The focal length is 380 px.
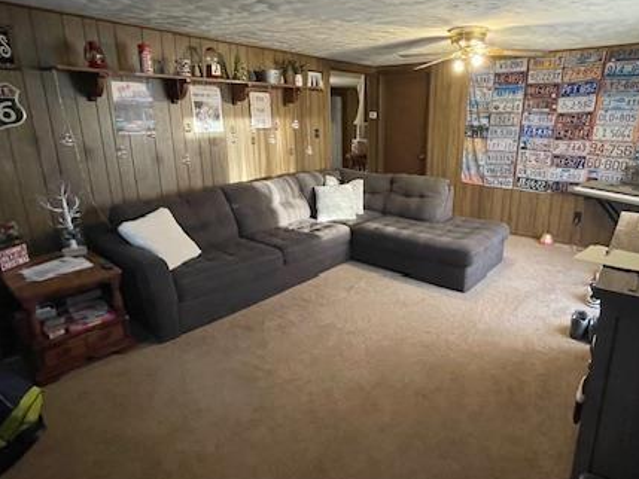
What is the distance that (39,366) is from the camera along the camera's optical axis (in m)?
2.35

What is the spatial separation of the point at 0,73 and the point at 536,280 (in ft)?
13.9

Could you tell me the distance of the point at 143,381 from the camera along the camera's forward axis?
2.31 metres

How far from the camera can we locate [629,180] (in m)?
3.47

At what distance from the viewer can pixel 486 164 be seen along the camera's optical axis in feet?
14.9

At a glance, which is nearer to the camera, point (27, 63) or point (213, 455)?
point (213, 455)

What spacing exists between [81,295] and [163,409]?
1070mm

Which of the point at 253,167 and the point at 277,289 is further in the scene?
the point at 253,167

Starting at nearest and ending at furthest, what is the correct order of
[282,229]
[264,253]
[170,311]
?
[170,311] → [264,253] → [282,229]

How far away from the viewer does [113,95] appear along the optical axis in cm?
306

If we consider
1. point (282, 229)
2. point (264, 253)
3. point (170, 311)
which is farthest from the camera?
point (282, 229)

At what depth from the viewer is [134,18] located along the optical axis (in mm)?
2827

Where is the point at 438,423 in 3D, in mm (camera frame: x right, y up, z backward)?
(589, -881, -1832)

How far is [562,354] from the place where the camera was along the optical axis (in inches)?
87.5

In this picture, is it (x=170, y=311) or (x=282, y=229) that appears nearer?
(x=170, y=311)

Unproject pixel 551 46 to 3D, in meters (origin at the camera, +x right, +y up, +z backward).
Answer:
(2.39, 1.98, -3.48)

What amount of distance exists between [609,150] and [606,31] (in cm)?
127

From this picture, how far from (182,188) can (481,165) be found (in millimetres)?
3469

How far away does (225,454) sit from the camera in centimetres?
179

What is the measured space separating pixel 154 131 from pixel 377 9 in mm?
2065

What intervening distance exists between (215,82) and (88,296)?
6.70 ft

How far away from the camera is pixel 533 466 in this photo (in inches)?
61.5

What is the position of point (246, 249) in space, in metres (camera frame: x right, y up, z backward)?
(-0.56, -0.06, -3.20)
